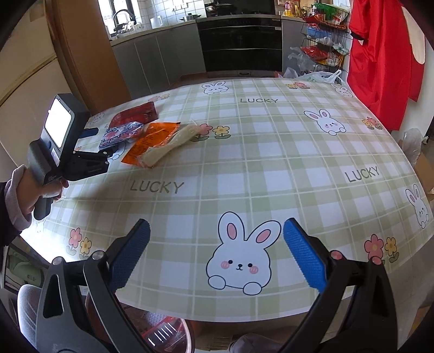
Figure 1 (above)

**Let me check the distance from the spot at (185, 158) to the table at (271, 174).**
approx. 141 millimetres

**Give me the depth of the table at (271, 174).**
approx. 231 millimetres

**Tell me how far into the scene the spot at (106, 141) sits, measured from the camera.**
approx. 316 millimetres

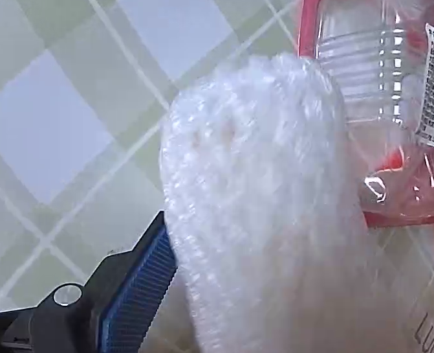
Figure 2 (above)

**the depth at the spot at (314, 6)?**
approx. 167 millimetres

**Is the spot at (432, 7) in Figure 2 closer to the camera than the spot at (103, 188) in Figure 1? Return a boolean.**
true

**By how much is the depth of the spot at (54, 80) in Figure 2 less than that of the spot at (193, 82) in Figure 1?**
1624 millimetres

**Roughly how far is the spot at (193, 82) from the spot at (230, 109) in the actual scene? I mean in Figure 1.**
approx. 1690 millimetres

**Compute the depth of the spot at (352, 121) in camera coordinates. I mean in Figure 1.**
approx. 290 millimetres

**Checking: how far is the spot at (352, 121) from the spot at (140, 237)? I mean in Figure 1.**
approx. 455 millimetres

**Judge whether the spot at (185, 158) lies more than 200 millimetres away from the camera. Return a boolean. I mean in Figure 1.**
true

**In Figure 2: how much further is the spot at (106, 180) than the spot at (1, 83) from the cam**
approx. 20 millimetres

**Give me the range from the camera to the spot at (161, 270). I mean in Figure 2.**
approx. 109 millimetres

